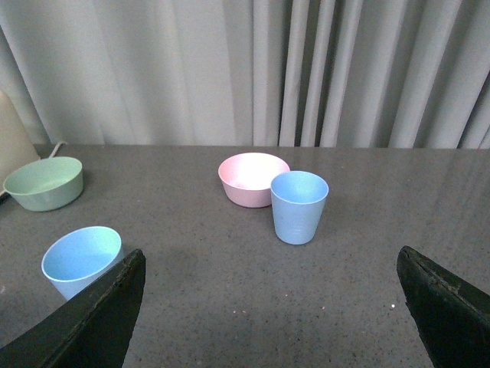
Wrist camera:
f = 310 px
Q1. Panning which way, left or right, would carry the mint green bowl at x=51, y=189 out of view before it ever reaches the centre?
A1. right

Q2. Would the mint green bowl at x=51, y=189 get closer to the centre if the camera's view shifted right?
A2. no

